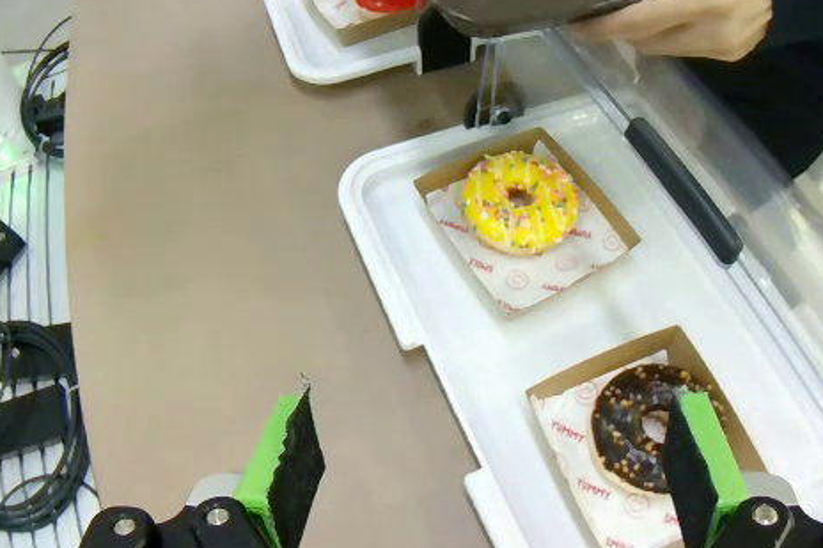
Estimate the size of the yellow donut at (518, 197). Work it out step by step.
Real size ≈ 9.2 cm
Edge pixels: (463, 203), (577, 203)
Size in the image = 577 - 463 = 114 px
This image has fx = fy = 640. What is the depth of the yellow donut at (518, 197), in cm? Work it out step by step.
Distance = focal length × real size / size in the image = 640 × 9.2 / 114 = 51.6 cm
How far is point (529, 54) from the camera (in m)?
0.658
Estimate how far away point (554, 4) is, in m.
0.374
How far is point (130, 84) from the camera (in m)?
0.616
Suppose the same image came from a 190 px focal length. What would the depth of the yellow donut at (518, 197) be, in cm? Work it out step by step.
Distance = focal length × real size / size in the image = 190 × 9.2 / 114 = 15.3 cm
